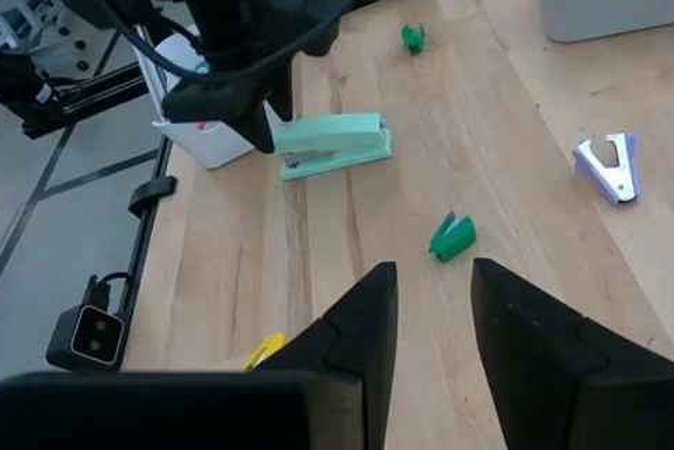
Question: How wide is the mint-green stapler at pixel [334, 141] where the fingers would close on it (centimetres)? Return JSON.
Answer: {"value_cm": 5.3}

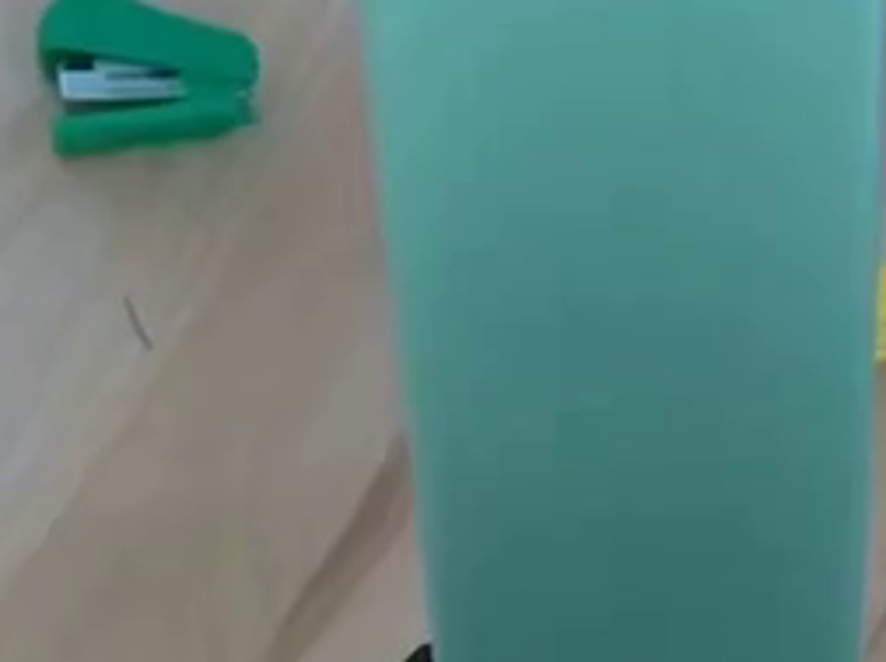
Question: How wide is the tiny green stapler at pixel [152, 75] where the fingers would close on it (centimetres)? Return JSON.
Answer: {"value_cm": 2.4}

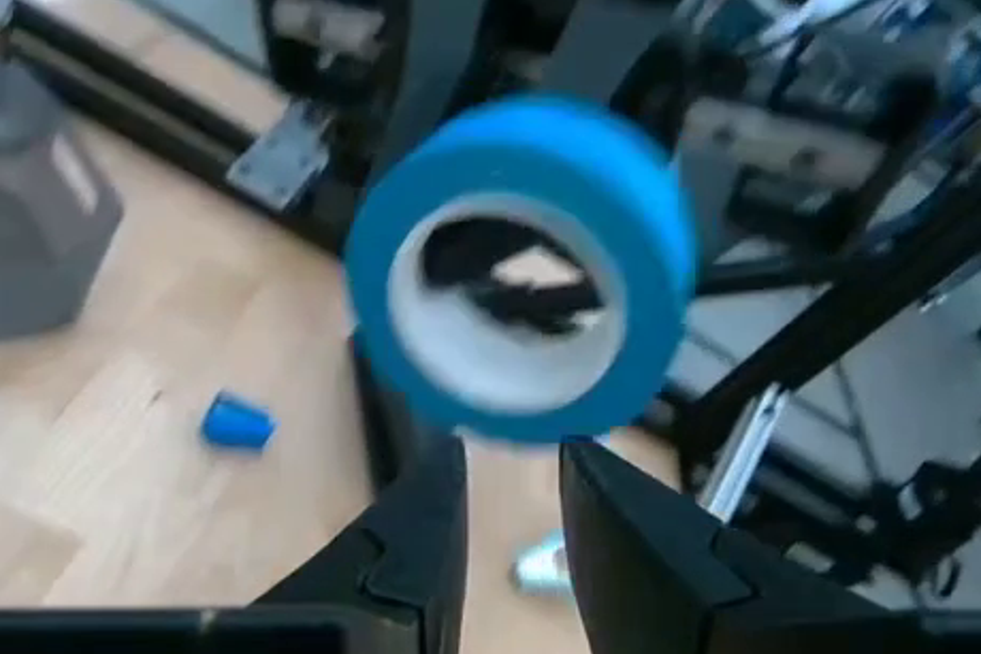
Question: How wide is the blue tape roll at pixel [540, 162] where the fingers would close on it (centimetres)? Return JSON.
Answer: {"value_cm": 5.9}

